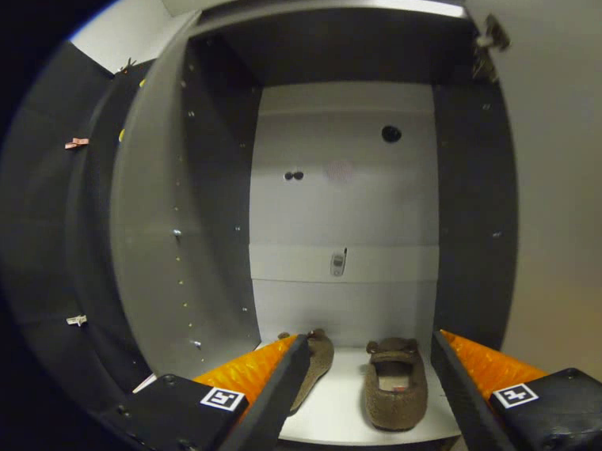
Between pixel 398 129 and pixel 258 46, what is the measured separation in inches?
12.29

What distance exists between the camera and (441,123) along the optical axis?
35.9 centimetres

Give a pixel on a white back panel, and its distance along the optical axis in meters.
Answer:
(344, 170), 0.434 meters

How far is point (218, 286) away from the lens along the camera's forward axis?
369 mm

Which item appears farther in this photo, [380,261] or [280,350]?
[380,261]

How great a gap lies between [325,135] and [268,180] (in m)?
0.141

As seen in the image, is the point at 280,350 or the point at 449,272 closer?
the point at 280,350

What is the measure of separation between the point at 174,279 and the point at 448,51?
1.759ft

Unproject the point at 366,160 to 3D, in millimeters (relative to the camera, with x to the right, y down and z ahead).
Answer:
(110, -132, 425)

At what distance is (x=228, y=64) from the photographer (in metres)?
0.328

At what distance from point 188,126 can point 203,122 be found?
0.035m

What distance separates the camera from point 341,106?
433mm

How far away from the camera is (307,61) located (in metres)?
0.366

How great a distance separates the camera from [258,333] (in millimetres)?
479

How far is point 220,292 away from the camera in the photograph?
1.223 feet

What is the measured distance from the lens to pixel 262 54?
1.132 ft

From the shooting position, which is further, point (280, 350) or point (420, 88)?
point (420, 88)

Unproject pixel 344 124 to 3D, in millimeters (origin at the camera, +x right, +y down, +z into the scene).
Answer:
(70, -213, 432)
